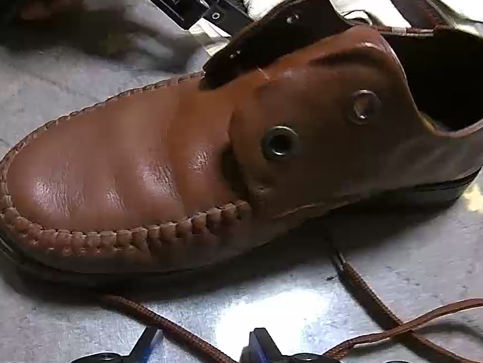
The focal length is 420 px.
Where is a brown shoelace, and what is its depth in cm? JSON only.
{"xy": [359, 288], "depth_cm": 18.6}
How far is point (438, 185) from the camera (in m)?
0.19
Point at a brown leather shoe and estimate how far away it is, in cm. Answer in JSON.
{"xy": [315, 113], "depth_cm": 12.7}
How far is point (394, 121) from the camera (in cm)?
13.0
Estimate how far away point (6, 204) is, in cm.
14.5
